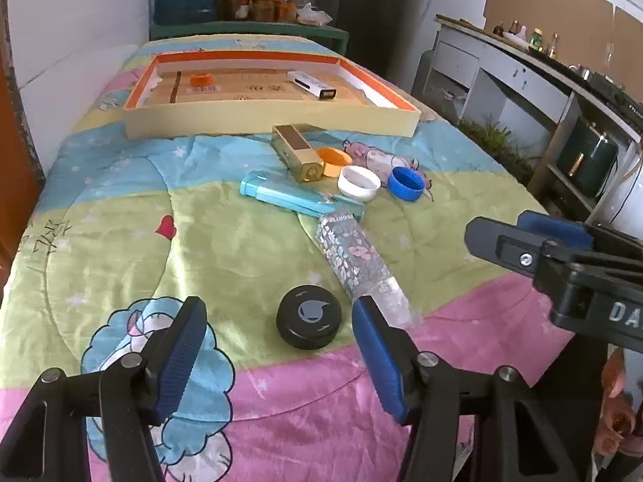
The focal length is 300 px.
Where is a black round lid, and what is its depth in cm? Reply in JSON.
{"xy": [309, 317], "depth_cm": 12.6}
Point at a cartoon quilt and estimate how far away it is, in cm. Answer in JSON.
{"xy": [133, 228], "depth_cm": 16.1}
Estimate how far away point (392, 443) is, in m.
0.092
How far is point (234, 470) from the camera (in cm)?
8.1
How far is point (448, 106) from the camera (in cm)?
137.6
